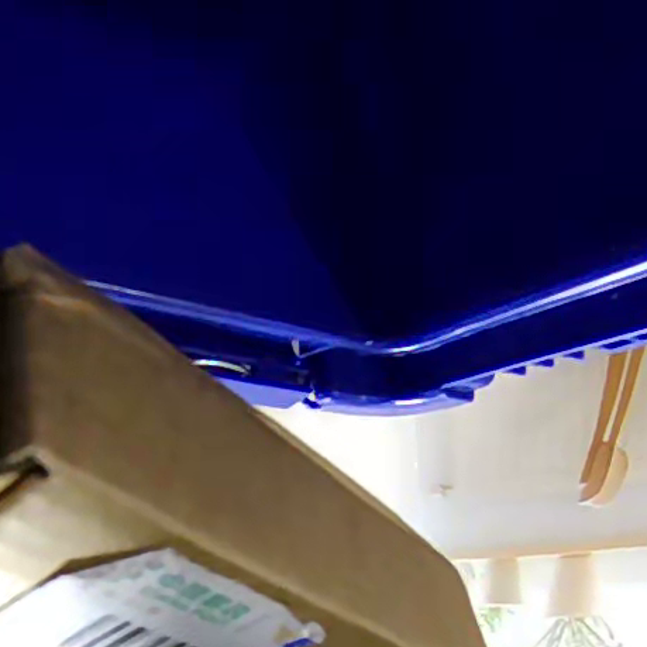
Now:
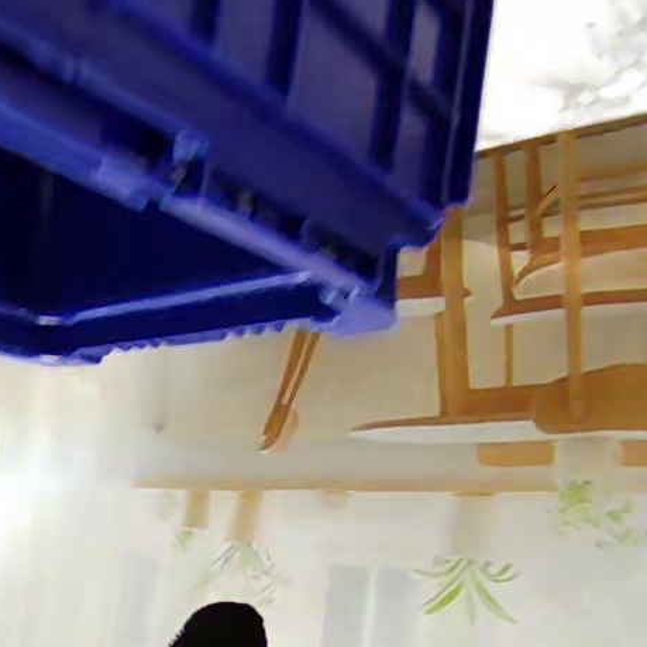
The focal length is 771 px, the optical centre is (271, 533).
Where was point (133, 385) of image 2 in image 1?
[411, 440]
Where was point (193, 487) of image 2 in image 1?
[496, 554]
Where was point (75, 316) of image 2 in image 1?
[438, 338]
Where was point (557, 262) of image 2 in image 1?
out of view
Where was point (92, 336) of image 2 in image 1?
[469, 360]
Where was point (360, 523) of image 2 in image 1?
out of view
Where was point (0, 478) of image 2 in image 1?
hidden
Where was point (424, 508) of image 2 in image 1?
out of view
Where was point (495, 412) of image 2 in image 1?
out of view
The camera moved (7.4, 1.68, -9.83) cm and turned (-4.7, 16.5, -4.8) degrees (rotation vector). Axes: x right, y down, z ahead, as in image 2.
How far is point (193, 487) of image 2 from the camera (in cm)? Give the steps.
Same point in image 1: (496, 554)
Lens distortion: small
Corrected for the turn = (496, 554) rotated by (4.7, -16.5, 4.8) degrees = (268, 500)
Disparity in x = 268 - 193 = 75 px
Pixels from centre = 268 - 271 = -3 px
Depth = (focal length * move right - pixels from centre * move ahead) / disparity = (771 * 7.4 - (-3) * (-9.83)) / 75 = (5705.4 - 29.49) / 75 = 5675.91 / 75 = 75.7 cm
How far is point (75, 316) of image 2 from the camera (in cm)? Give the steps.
Same point in image 1: (438, 338)
Lens distortion: small
Corrected for the turn = (438, 338) rotated by (4.7, -16.5, 4.8) degrees = (233, 280)
Disparity in x = 233 - 75 = 158 px
Pixels from centre = 233 - 271 = -38 px
Depth = (focal length * move right - pixels from centre * move ahead) / disparity = (771 * 7.4 - (-38) * (-9.83)) / 158 = (5705.4 - 373.54) / 158 = 5331.86 / 158 = 33.7 cm
